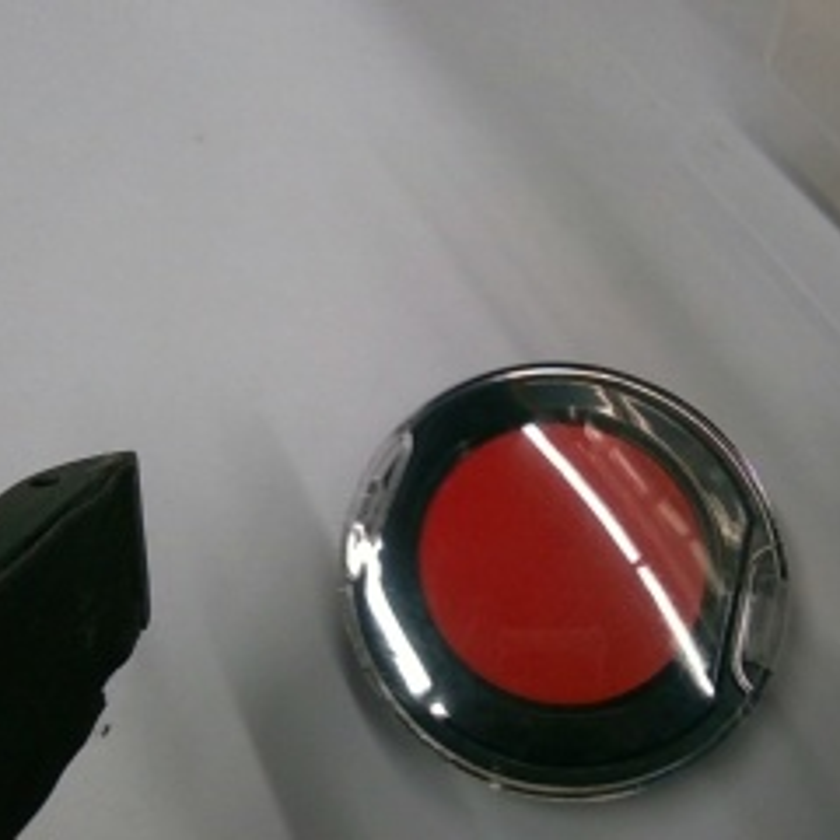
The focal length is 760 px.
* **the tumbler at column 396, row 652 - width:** tumbler not found
